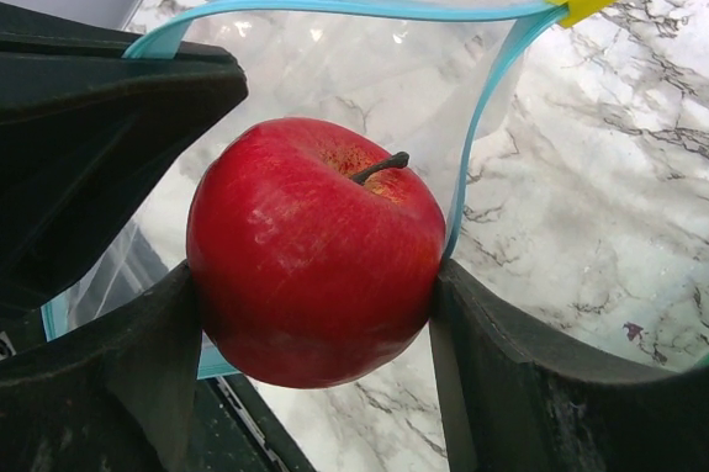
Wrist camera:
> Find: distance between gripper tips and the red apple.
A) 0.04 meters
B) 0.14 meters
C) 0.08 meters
A)
